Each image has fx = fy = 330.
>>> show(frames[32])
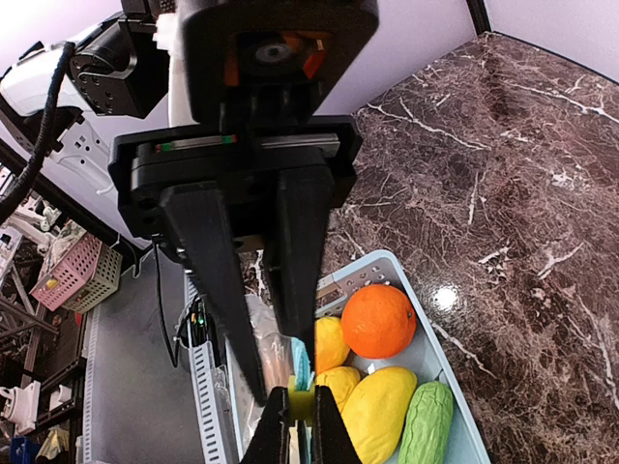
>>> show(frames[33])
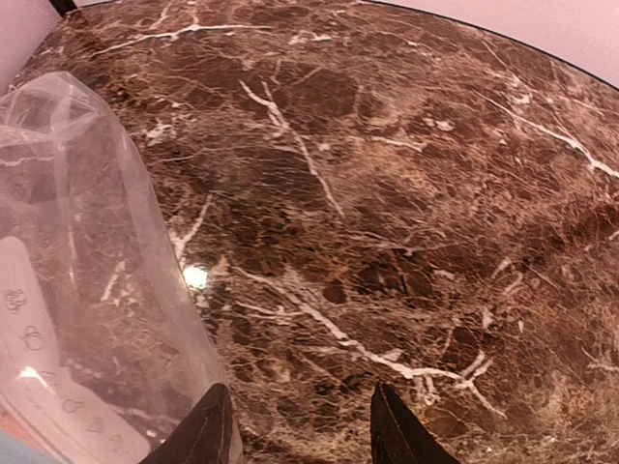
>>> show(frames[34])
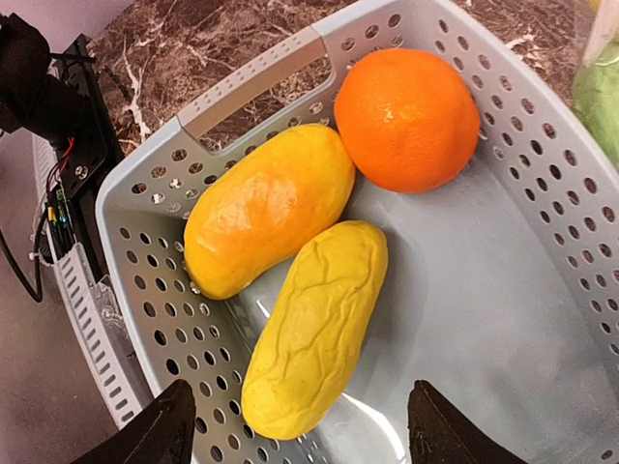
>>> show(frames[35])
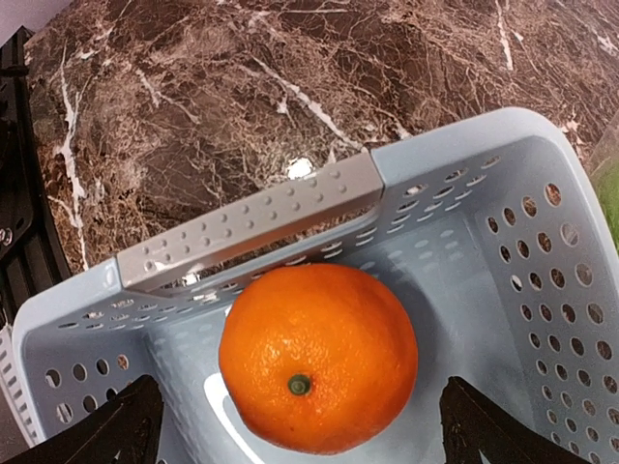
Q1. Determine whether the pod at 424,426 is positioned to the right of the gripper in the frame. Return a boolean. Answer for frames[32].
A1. True

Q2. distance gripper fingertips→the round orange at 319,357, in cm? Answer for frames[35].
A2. About 1.7 centimeters

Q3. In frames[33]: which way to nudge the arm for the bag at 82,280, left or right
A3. Left

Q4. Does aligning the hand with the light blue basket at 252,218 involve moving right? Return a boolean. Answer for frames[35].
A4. False

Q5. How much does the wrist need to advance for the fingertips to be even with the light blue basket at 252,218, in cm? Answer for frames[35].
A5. About 1.6 centimeters

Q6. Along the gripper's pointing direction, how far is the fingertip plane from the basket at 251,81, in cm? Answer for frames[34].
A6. About 9.6 centimeters

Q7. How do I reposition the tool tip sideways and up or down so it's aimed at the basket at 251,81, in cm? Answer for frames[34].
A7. Left 2.3 centimeters, up 8.9 centimeters

